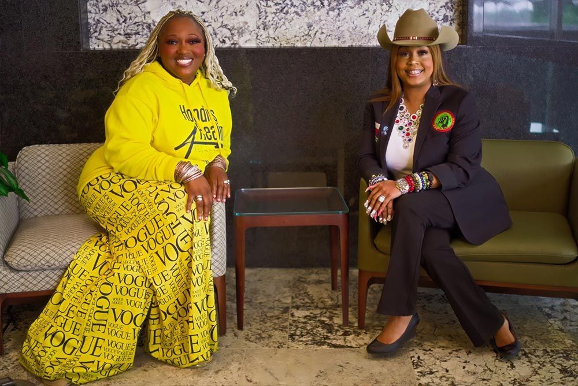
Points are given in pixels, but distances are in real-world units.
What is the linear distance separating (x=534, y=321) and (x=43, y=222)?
234 cm

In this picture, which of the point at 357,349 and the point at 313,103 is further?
the point at 313,103

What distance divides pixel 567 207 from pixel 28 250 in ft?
8.08

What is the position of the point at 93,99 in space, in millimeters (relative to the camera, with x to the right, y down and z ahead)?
(-1074, -517, 3564)

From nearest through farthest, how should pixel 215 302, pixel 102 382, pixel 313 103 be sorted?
pixel 102 382 → pixel 215 302 → pixel 313 103

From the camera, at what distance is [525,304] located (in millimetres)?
3211

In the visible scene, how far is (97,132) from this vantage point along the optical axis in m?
3.62

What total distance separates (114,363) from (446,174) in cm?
158

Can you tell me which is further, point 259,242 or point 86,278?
point 259,242

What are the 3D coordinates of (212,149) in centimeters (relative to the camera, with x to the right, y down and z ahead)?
(-35, -19, 293)

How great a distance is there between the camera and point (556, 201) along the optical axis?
123 inches

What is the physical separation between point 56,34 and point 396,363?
2.44m

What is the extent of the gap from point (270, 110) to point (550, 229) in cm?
160

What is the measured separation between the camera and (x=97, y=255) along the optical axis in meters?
2.70

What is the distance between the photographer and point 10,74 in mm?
3506

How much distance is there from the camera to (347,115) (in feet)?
11.8

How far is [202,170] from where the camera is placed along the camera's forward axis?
2857 mm

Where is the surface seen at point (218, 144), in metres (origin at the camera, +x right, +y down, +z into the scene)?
(-0.32, -0.22, 2.95)

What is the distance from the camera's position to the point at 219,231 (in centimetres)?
283

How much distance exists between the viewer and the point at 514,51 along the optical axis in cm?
345

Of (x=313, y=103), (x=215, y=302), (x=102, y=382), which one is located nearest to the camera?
(x=102, y=382)

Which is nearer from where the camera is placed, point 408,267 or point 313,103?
point 408,267

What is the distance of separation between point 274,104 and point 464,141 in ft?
3.80
